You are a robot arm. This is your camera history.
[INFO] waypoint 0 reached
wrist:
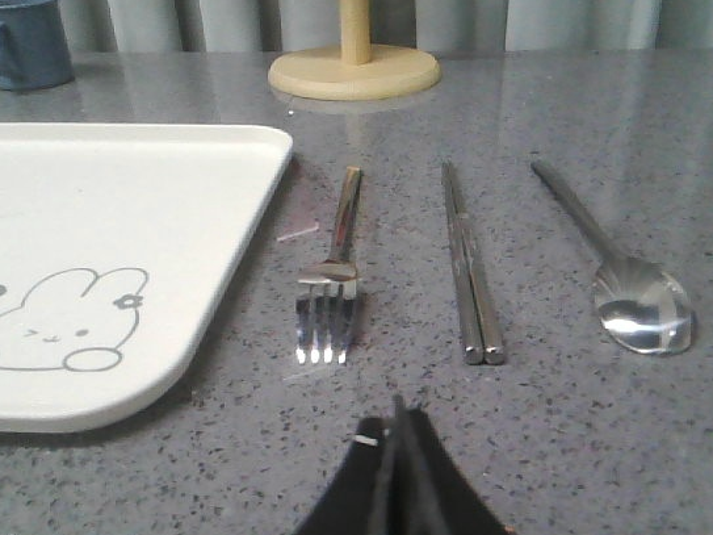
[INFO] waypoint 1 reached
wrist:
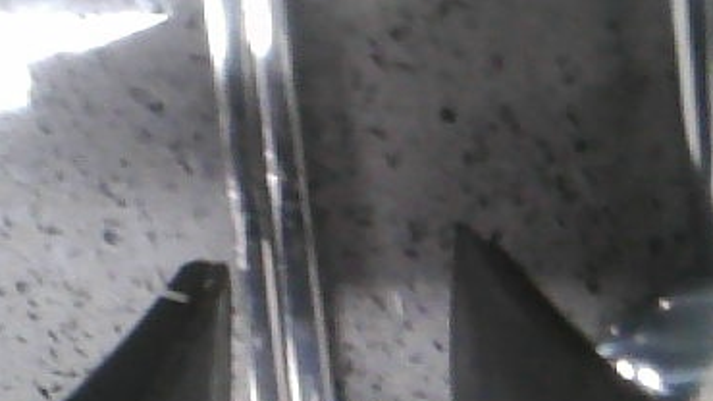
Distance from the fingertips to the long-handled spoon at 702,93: 6.4 centimetres.
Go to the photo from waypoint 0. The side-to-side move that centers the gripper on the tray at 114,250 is 13.0 centimetres left.
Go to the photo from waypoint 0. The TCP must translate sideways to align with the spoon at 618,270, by 9.2 centimetres right.
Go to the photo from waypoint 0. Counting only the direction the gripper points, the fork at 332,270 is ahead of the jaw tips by 14.0 centimetres.
